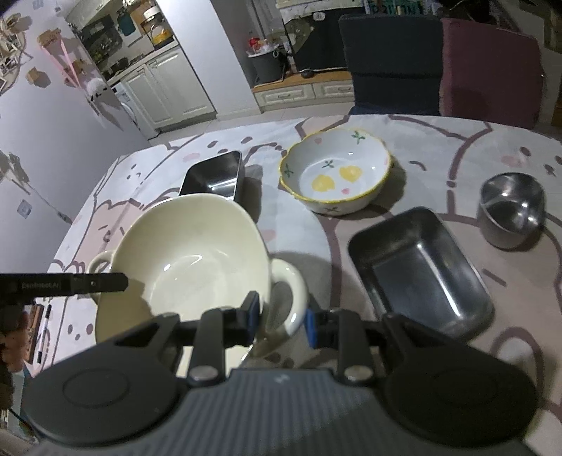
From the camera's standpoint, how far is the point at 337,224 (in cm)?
31.9

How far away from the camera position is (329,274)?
0.937ft

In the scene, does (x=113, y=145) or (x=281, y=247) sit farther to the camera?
(x=113, y=145)

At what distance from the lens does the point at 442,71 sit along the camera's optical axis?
0.698 m

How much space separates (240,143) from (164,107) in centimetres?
241.6

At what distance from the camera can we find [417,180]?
31.7cm

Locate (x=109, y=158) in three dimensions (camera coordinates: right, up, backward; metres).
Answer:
(-0.791, 0.368, -0.973)

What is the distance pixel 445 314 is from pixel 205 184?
1.337ft

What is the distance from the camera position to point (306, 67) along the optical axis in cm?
171.1

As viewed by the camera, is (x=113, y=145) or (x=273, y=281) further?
(x=113, y=145)

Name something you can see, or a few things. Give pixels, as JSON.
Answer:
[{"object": "small steel cup", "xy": [511, 210]}]

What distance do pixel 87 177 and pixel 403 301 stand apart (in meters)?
1.199

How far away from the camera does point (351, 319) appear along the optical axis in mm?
87

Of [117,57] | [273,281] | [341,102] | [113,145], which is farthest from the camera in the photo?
[117,57]

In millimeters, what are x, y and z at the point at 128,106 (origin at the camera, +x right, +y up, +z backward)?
(-1717, 1481, -2279)

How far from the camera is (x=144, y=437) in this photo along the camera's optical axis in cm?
3.3

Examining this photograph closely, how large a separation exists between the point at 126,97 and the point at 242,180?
2.823 meters

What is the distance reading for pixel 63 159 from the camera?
748mm
